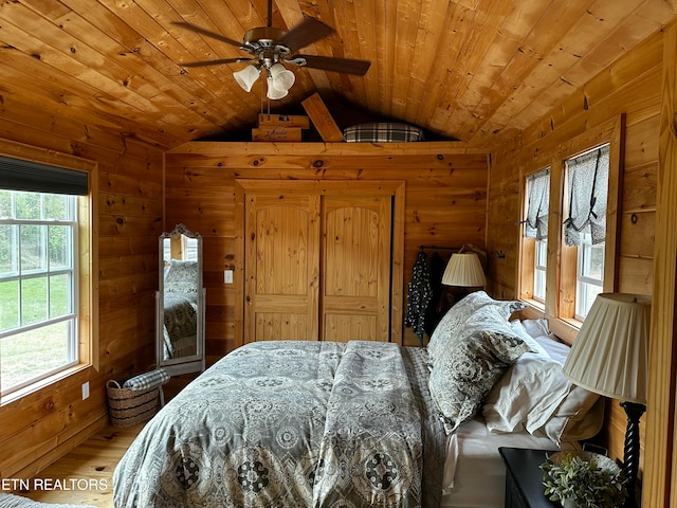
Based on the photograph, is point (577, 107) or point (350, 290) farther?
point (350, 290)

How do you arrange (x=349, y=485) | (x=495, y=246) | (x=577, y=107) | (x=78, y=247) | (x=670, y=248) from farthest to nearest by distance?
(x=495, y=246) → (x=78, y=247) → (x=577, y=107) → (x=349, y=485) → (x=670, y=248)

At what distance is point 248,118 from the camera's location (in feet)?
13.9

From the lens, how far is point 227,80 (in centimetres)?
329

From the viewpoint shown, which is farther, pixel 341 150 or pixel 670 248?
pixel 341 150

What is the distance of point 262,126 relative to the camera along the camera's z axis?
4.20 m

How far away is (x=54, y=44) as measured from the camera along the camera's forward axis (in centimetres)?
222

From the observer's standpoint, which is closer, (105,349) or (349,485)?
(349,485)

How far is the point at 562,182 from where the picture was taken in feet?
8.05

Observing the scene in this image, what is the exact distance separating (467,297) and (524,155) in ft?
3.79

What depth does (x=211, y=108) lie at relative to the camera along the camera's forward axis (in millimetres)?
3689

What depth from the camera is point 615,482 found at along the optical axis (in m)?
1.33

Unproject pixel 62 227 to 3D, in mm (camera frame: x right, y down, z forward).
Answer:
(-1958, -192, 3072)

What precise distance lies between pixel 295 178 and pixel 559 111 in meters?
2.44

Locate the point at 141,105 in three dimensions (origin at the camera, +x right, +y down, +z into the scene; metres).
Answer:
(-1.45, -1.09, 3.18)

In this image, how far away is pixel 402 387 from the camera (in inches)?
86.4

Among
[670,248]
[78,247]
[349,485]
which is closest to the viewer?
[670,248]

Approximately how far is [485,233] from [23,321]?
3.73m

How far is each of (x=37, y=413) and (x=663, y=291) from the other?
3316 mm

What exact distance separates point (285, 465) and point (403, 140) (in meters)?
3.11

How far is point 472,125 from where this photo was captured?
3.49 meters

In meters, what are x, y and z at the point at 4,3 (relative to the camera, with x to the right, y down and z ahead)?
(-1.42, -1.06, 1.84)

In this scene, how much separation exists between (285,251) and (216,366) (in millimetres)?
1878
